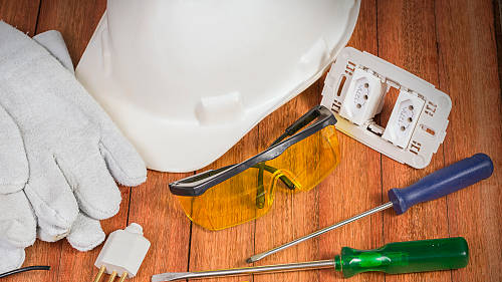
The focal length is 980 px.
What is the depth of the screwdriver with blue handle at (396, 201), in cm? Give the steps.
Edge pixels: (255, 262), (492, 161)
True size: about 21.6 cm
Size in pixels = sqrt((492 - 255)^2 + (262 - 161)^2) = 258 px
Depth = focal length * true size / size in pixels = 980 * 21.6 / 258 = 82.0 cm
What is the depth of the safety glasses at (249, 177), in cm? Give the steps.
Edge pixels: (185, 215), (337, 134)
True size: about 14.4 cm
Size in pixels = sqrt((337 - 185)^2 + (215 - 134)^2) = 172 px
Depth = focal length * true size / size in pixels = 980 * 14.4 / 172 = 82.0 cm
